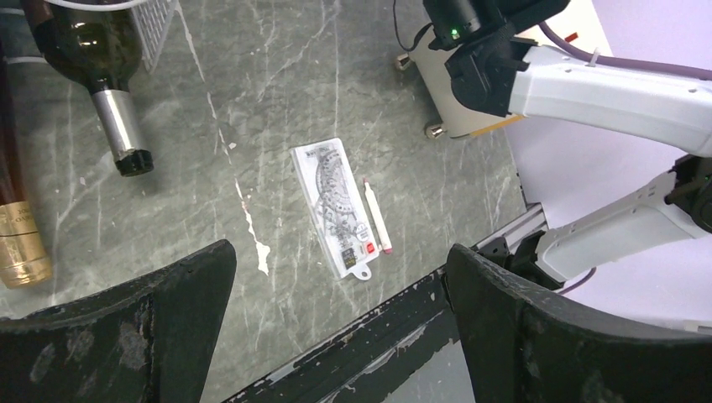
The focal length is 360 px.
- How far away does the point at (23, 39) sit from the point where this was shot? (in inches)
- 12.1 inches
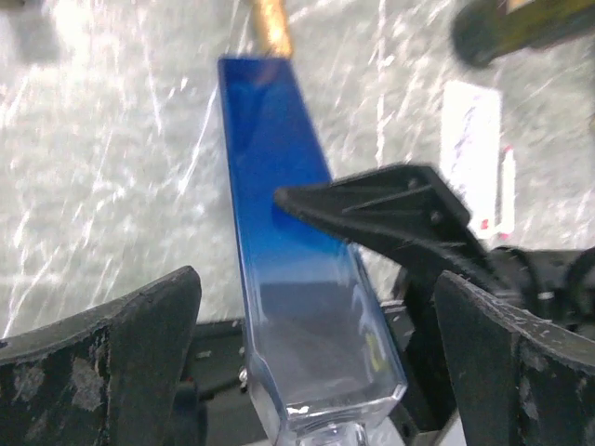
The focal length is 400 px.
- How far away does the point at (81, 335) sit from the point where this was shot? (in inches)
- 3.3 inches
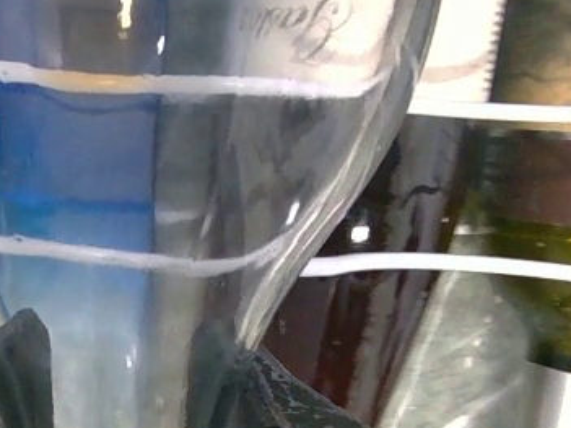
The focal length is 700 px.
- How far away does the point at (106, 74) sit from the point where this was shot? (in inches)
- 5.1 inches
